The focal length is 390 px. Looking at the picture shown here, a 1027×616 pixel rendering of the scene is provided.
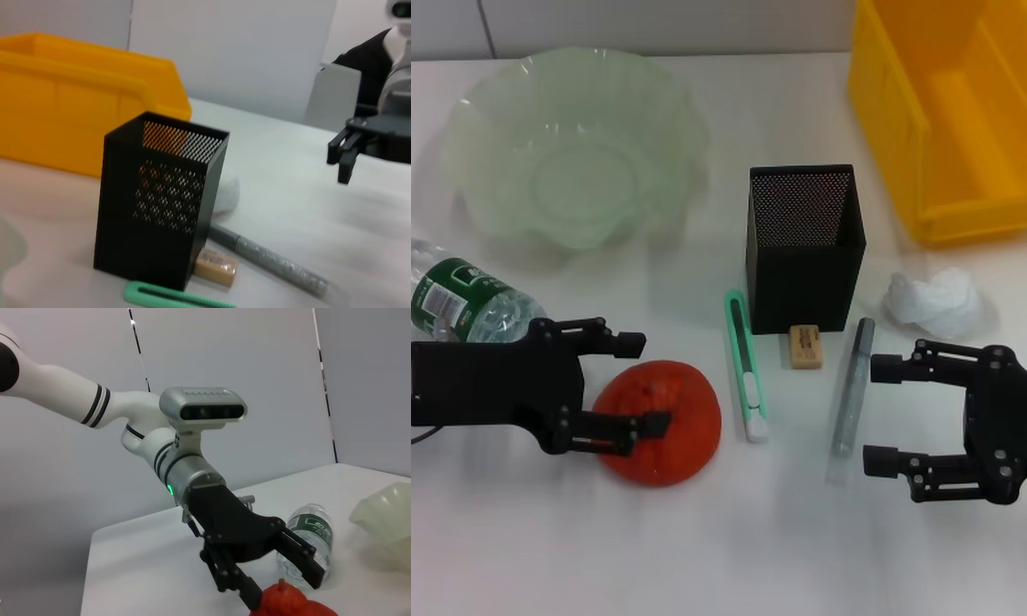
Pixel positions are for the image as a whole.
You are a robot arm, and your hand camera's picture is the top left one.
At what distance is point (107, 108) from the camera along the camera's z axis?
388 mm

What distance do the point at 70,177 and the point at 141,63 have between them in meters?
0.170

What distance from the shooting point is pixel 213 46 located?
82.4 cm

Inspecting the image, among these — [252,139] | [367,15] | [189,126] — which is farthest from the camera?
[367,15]

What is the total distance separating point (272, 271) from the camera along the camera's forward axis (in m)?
0.337

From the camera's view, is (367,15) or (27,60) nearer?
(27,60)

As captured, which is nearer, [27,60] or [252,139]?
[27,60]

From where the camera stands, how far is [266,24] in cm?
79.6

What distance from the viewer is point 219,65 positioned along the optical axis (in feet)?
2.741

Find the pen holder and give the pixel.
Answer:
(161,212)

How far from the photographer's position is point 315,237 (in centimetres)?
40.4

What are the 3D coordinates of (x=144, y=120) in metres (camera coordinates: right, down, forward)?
(-0.047, -0.029, 0.321)

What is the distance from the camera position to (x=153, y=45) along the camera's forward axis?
83.7 cm

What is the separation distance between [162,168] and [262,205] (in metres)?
0.216

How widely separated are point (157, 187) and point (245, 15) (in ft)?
2.039

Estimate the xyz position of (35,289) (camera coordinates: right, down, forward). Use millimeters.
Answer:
(-114, 92, 271)

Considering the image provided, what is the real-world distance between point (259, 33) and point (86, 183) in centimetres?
53.3

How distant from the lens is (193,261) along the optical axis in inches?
11.92
